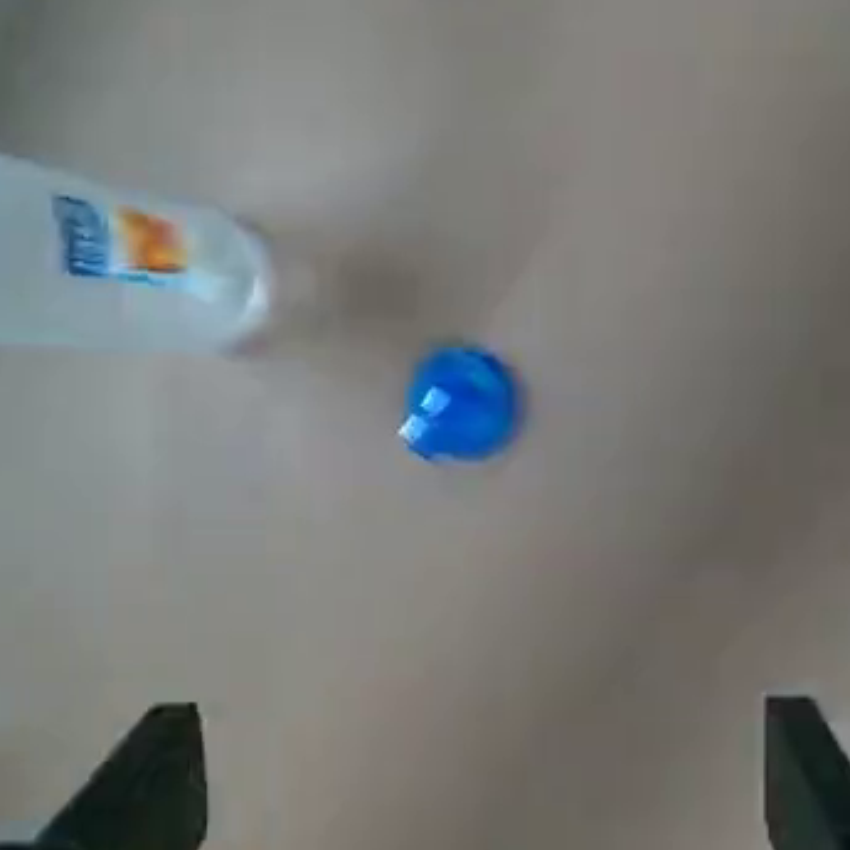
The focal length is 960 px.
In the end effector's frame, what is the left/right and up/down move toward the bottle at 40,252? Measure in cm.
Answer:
left 22.7 cm, up 7.6 cm
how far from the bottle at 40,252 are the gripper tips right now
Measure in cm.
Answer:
38.0 cm
